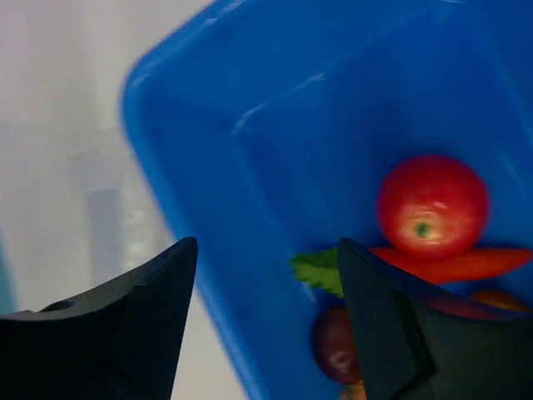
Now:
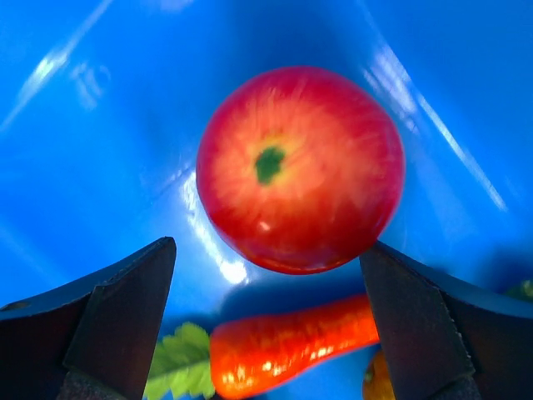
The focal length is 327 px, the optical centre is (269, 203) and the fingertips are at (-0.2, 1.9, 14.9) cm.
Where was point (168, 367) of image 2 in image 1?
[326, 264]
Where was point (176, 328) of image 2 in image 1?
[331, 248]
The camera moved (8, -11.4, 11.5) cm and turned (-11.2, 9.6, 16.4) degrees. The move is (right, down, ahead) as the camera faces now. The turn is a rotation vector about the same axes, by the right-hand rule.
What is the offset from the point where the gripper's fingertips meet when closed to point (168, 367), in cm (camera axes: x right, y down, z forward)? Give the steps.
Same point in image 1: (326, 264)
Lens distortion: small
Corrected for the turn = (326, 264) rotated by (11.2, -9.6, -16.4) degrees = (276, 189)
Shift in y = 189 - 367 = -178 px
Pixels from centre = 189 - 203 = -14 px
Depth = (focal length · move down - pixels from centre · move ahead) / shift = (327 · (-11.4) - (-14) · 11.5) / (-178) = (-3727.8 - (-161)) / (-178) = -3566.8 / (-178) = 20.0 cm
Right of the camera = (x - centre x) · depth / focal length = (168 - 269) · 20.0 / 327 = -6.2 cm
Down from the camera = (y - centre y) · depth / focal length = (367 - 203) · 20.0 / 327 = 10.0 cm
From the fingertips = (right, down, depth) - fingertips = (-6.2, 10.0, 20.0) - (-0.2, 1.9, 14.9) = (-6.0, 8.1, 5.1) cm
Between the fingers? no
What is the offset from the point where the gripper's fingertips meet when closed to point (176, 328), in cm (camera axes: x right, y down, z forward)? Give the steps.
Same point in image 1: (331, 248)
Lens distortion: small
Corrected for the turn = (331, 248) rotated by (11.2, -9.6, -16.4) degrees = (277, 173)
Shift in y = 173 - 328 = -155 px
Pixels from centre = 173 - 203 = -30 px
Depth = (focal length · move down - pixels from centre · move ahead) / shift = (327 · (-11.4) - (-30) · 11.5) / (-155) = (-3727.8 - (-345)) / (-155) = -3382.8 / (-155) = 21.8 cm
Right of the camera = (x - centre x) · depth / focal length = (176 - 269) · 21.8 / 327 = -6.2 cm
Down from the camera = (y - centre y) · depth / focal length = (328 - 203) · 21.8 / 327 = 8.3 cm
From the fingertips = (right, down, depth) - fingertips = (-6.2, 8.3, 21.8) - (-0.2, 1.9, 14.9) = (-6.0, 6.4, 6.9) cm
Between the fingers? no
